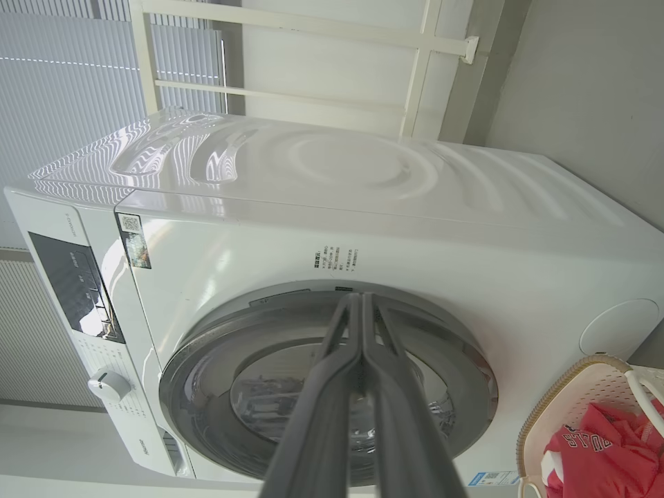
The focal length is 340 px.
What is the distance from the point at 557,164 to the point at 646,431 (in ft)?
1.813

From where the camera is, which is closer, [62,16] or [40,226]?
[40,226]

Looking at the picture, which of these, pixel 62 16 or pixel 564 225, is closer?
pixel 564 225

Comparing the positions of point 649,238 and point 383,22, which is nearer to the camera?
point 649,238

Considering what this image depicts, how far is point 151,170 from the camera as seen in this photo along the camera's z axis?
467 mm

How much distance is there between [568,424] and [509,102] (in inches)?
34.97

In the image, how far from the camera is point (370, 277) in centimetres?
38.6

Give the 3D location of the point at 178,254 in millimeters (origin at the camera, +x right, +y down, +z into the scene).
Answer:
(-171, 7, 388)

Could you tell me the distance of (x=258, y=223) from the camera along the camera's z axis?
0.377 metres

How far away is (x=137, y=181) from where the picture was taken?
1.432 ft

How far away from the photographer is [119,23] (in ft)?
4.138

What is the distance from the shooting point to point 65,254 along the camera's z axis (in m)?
0.406

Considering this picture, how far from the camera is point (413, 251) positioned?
0.378 meters

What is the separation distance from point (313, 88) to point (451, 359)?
1156 mm

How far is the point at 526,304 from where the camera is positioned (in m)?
0.399

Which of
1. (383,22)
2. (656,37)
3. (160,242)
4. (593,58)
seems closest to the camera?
(160,242)

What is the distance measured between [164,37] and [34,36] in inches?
20.77

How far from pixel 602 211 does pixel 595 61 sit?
1.211 feet

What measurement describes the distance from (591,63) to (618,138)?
8.05 inches

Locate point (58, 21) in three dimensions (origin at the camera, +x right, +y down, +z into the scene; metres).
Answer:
(-0.967, -0.804, 1.257)

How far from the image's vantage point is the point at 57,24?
1261 mm

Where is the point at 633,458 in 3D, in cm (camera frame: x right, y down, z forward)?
(38.4, 26.5, 37.3)

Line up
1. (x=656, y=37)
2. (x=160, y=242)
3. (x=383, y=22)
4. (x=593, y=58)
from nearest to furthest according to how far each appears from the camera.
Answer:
1. (x=160, y=242)
2. (x=656, y=37)
3. (x=593, y=58)
4. (x=383, y=22)
